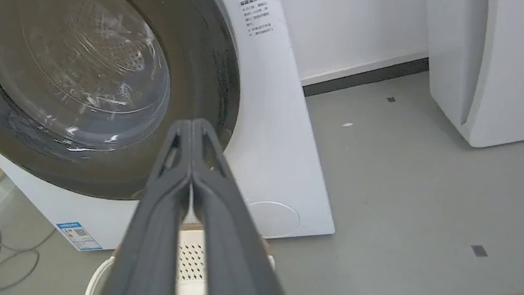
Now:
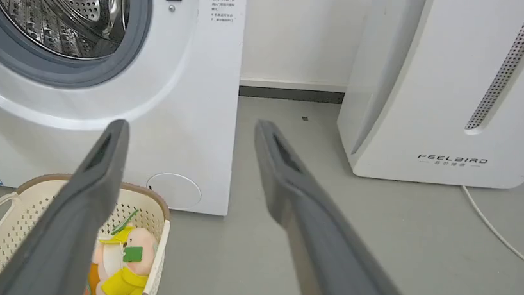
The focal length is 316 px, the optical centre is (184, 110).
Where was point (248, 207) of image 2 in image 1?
[355, 216]
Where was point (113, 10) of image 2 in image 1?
[154, 54]
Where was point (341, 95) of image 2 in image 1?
[424, 61]
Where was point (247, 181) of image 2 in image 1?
[345, 187]
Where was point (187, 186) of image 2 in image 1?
[279, 211]
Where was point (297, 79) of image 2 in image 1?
[366, 60]
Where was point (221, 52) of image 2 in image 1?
[272, 64]
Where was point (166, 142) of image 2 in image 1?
[243, 170]
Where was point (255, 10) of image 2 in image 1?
[295, 6]
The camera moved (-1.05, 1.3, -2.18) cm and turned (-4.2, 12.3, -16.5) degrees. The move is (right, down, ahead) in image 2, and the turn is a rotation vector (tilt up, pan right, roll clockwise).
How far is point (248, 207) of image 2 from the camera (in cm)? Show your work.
Same point in image 1: (355, 216)
Lens distortion: small
Without the rotation = (355, 216) rotated by (4.2, -12.3, 16.5) degrees = (244, 215)
Parallax in y = 215 − 207 = 8 px, too small to triangulate
Depth ≈ 71.6 cm
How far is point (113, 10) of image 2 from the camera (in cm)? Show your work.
Same point in image 1: (154, 54)
Lens distortion: small
Without the rotation = (154, 54) rotated by (4.2, -12.3, 16.5) degrees = (105, 11)
Parallax in x = 105 − 113 = -8 px, too small to triangulate
Depth ≈ 85.4 cm
